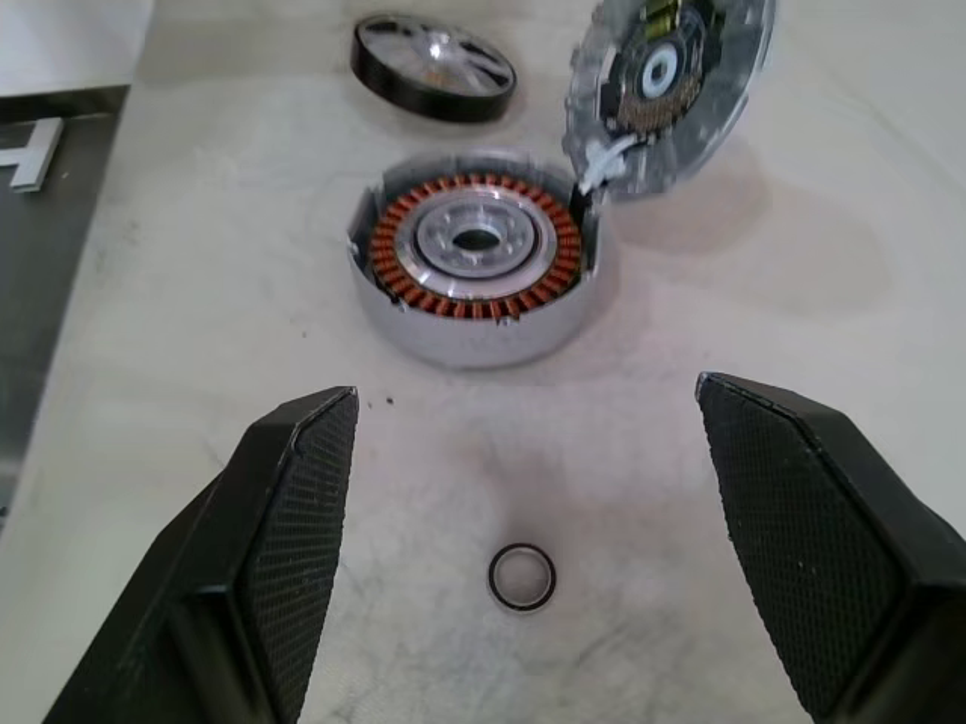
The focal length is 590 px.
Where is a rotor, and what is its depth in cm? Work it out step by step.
Position in the image: (432, 65)
Endpoints: (352, 45), (511, 92)
Size in the image = √((511 - 352)² + (92 - 45)²) = 166 px
Physical size ≈ 7.9 cm
Distance = focal length × physical size / size in the image = 590 × 7.9 / 166 = 28.1 cm
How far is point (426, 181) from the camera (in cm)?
23.3
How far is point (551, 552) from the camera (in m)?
0.168
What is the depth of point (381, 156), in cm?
28.0
